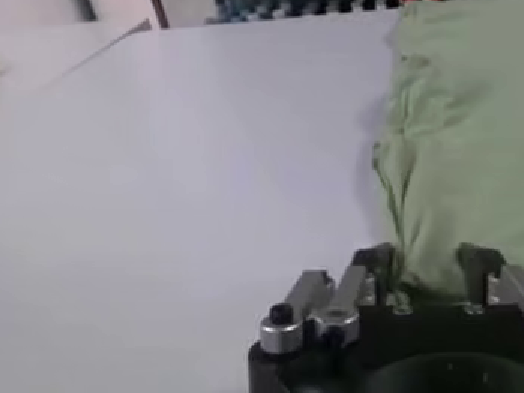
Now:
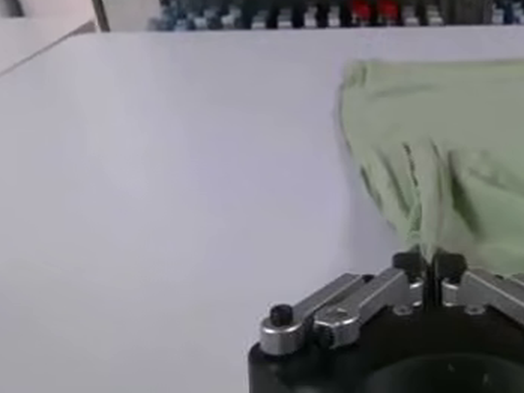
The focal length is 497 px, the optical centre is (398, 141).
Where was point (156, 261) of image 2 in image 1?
[189, 236]
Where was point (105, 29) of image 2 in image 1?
[164, 27]
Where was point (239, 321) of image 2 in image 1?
[261, 291]
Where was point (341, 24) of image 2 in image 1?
[387, 8]
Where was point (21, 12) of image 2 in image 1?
[94, 17]
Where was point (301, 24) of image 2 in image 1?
[348, 11]
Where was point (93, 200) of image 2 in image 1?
[136, 182]
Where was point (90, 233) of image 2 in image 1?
[132, 212]
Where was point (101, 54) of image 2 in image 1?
[151, 50]
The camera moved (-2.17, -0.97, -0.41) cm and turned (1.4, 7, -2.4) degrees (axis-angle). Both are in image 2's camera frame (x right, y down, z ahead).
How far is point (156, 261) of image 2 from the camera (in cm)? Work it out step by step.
Same point in image 1: (189, 236)
Lens distortion: small
With the camera's turn undone = (189, 236) rotated by (-1.4, -7, 2.4) degrees = (108, 244)
Parallax in x = 108 − 156 = -48 px
Pixels from centre = 108 − 398 = -290 px
Depth = (focal length × move right − pixels from centre × move ahead) ÷ parallax = (497 × (-2.17) − (-290) × (-0.41)) ÷ (-48) = (-1078.49 − 118.9) ÷ (-48) = -1197.39 ÷ (-48) = 24.9 cm
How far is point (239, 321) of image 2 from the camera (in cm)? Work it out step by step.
Same point in image 1: (261, 291)
Lens distortion: small
With the camera's turn undone = (261, 291) rotated by (-1.4, -7, 2.4) degrees = (185, 304)
Parallax in x = 185 − 239 = -54 px
Pixels from centre = 185 − 398 = -213 px
Depth = (focal length × move right − pixels from centre × move ahead) ÷ parallax = (497 × (-2.17) − (-213) × (-0.41)) ÷ (-54) = (-1078.49 − 87.33) ÷ (-54) = -1165.82 ÷ (-54) = 21.6 cm
